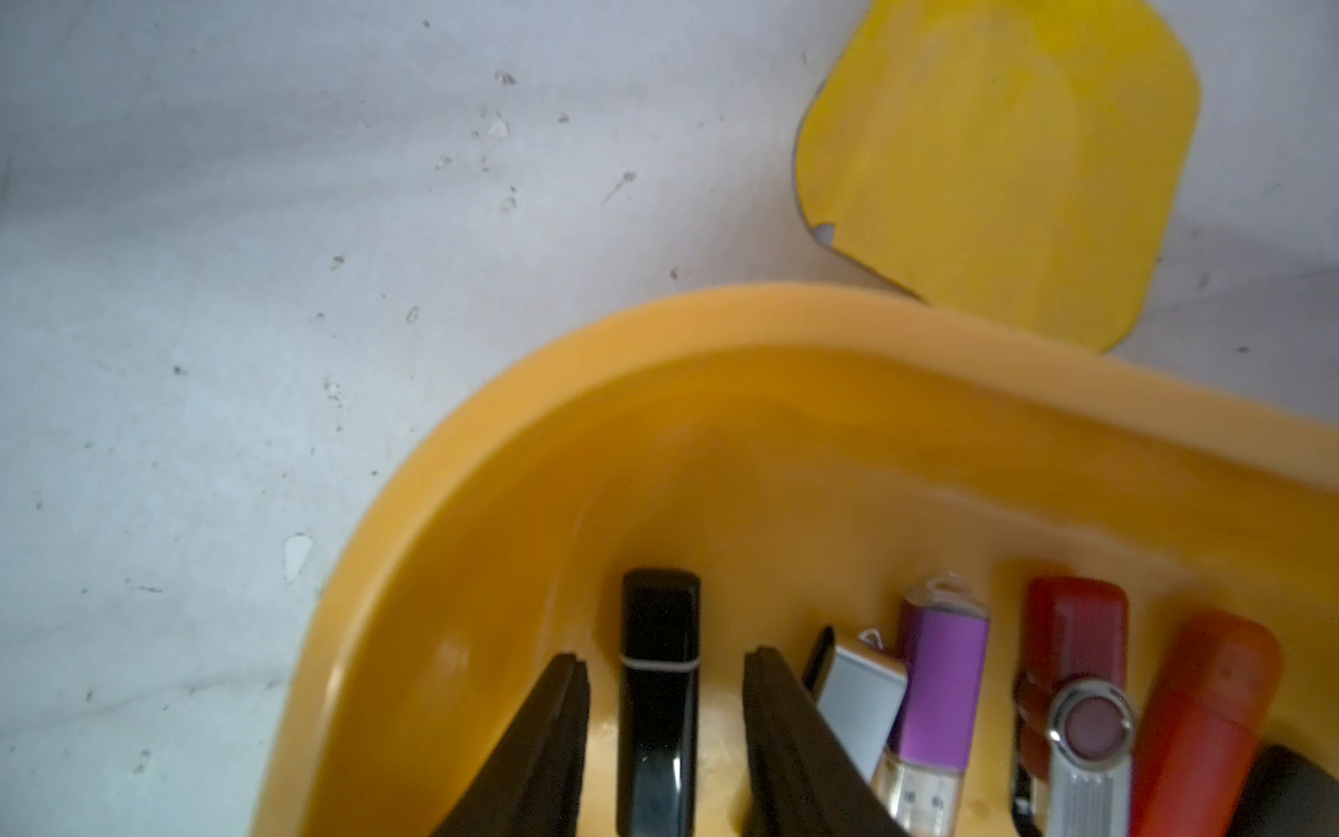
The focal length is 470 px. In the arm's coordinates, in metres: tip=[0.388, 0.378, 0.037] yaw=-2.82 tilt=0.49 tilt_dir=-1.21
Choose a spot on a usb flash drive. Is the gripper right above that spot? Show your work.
Usb flash drive: at (660, 624)
Going straight down, the gripper lands at: (664, 672)
Offset right in the picture ≈ -0.001 m
Offset up in the picture ≈ 0.009 m
Picture right, in the arm's axes = (cos(yaw), sin(yaw)) = (cos(-2.82), sin(-2.82)) = (-0.949, -0.316)
Picture up, in the arm's axes = (-sin(yaw), cos(yaw)) = (0.316, -0.949)
Move = offset right · picture right + offset up · picture up = -0.001 · (-0.949, -0.316) + 0.009 · (0.316, -0.949) = (0.004, -0.008) m
Target = tip + move = (0.388, 0.378) + (0.004, -0.008) = (0.392, 0.370) m
Length of the move = √(0.004² + (-0.008)²) = 0.009 m
Lined up (within 0.02 m)? 0.009 < 0.02, so yes
